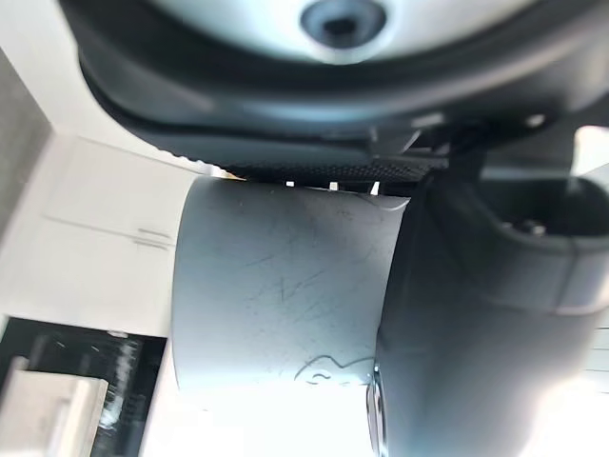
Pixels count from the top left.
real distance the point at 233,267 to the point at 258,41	4.9 cm
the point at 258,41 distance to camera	4.5 cm
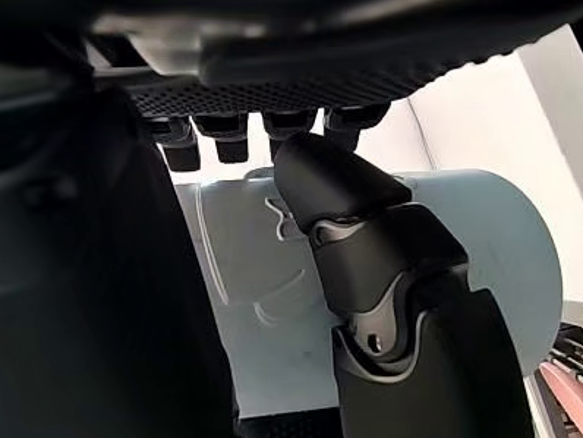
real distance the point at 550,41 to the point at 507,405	33.1 cm
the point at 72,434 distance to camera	5.3 cm
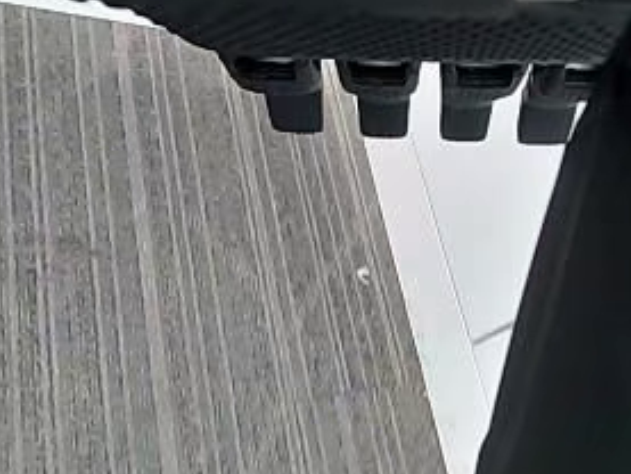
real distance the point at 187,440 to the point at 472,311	29.0 cm
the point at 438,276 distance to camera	72.4 cm
